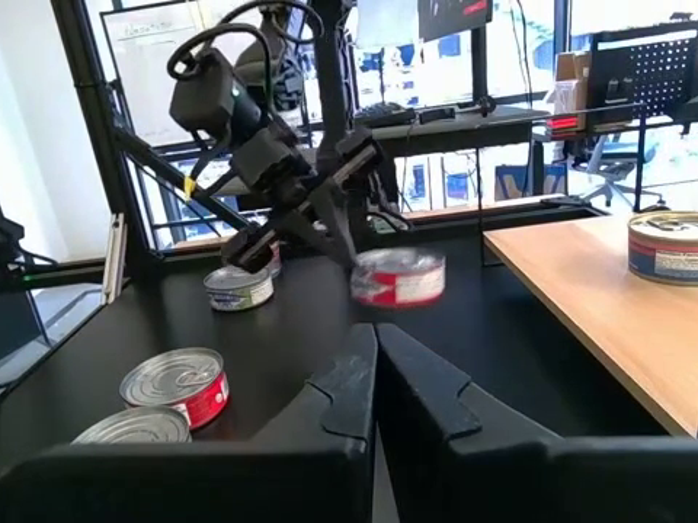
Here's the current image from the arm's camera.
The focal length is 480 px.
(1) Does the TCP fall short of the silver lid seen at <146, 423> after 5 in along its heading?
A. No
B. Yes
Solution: B.
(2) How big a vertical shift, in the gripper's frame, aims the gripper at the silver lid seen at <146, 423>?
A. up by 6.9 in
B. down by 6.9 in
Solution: B.
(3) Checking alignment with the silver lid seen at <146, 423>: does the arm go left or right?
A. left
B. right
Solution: A.
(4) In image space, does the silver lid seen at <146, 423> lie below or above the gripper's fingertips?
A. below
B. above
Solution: A.
